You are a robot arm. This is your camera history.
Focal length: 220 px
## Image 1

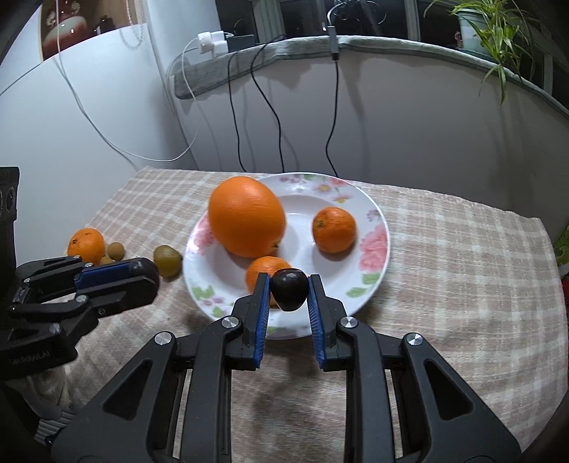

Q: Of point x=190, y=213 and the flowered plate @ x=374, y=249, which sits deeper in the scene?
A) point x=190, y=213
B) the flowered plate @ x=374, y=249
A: A)
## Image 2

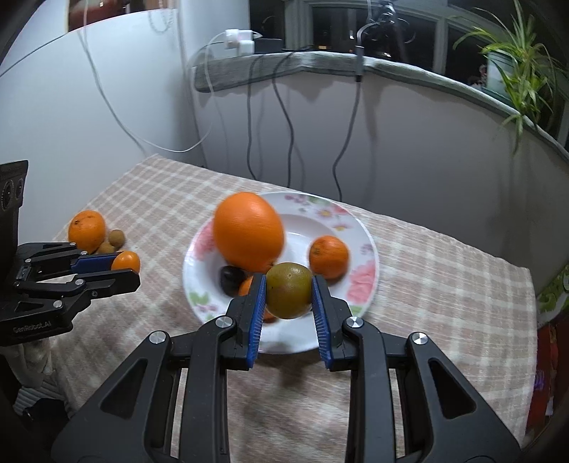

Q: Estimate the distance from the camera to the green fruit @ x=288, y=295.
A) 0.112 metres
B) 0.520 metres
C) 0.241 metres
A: A)
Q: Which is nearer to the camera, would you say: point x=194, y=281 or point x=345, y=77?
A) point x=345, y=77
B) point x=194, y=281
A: B)
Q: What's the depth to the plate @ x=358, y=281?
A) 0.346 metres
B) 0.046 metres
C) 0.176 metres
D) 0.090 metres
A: C)
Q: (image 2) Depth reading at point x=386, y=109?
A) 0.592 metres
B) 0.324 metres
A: B)
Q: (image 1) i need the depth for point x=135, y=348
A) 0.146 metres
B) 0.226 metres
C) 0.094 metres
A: A)
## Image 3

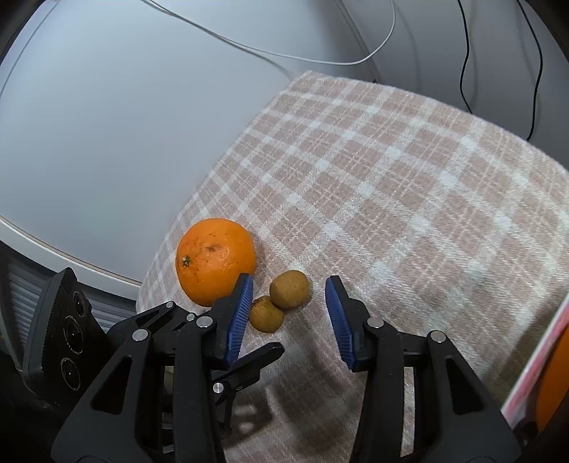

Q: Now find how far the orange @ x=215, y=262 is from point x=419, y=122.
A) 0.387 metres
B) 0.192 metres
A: B)
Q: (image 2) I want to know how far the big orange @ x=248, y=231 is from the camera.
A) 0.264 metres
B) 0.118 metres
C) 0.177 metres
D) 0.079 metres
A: C)
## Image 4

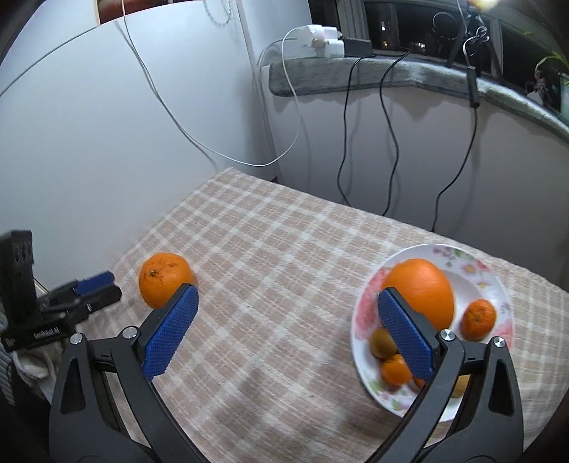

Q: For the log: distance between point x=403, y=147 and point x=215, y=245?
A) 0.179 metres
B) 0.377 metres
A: B)
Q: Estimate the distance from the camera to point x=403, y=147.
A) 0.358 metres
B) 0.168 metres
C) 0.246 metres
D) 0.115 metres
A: A)
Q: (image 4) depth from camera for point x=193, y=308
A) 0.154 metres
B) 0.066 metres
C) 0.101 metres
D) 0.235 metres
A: C)
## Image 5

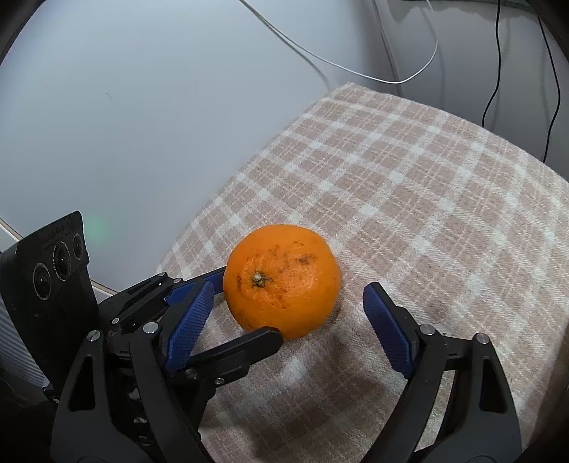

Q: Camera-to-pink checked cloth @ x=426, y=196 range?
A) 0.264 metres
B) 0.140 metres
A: B)
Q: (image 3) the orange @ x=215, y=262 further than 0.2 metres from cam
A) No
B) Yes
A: A)
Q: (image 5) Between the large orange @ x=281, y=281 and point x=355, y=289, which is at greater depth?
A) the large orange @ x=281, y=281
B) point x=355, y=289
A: B)
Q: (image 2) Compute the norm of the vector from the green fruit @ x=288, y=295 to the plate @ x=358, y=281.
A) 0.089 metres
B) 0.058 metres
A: A)
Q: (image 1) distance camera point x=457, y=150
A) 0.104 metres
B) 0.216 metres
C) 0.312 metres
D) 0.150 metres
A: C)
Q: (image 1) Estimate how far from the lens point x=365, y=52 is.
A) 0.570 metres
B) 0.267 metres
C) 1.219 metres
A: B)
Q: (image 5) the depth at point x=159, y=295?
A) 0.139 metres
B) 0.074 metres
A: A)
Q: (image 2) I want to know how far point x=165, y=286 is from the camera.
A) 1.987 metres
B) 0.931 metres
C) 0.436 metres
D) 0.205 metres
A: D)
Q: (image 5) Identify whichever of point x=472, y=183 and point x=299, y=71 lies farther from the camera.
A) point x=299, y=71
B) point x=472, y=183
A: A)
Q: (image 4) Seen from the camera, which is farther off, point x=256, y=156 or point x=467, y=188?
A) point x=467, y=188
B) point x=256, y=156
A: B)
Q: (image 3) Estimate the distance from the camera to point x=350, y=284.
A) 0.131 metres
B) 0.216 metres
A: A)
